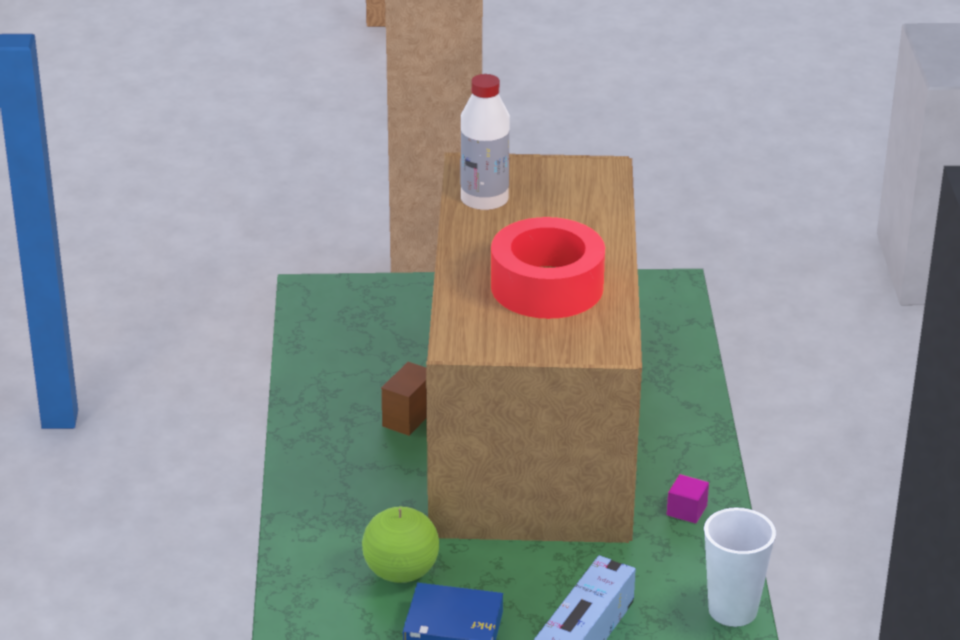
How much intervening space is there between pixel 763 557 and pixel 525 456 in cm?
26.2

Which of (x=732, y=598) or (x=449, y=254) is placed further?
(x=449, y=254)

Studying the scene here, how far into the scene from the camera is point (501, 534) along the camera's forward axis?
238.3 centimetres

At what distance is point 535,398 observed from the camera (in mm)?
2283

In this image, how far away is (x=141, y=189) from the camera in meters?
4.626

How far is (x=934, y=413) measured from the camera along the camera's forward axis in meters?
2.817

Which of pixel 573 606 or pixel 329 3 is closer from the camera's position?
pixel 573 606

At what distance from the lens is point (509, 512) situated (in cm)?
236.6

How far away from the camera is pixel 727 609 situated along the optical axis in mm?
2267

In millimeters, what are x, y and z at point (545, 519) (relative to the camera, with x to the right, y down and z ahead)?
(67, 203, 2370)

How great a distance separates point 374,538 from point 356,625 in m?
0.087

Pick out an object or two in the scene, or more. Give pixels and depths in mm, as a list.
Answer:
- block (405,399): 2505 mm

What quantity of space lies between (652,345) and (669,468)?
0.228m

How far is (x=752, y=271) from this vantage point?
4393mm

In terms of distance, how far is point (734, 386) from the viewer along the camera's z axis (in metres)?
4.090

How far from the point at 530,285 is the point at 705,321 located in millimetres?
457

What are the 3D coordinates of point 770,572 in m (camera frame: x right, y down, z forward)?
(0.460, 0.400, 3.681)

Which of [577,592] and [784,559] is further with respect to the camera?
[784,559]
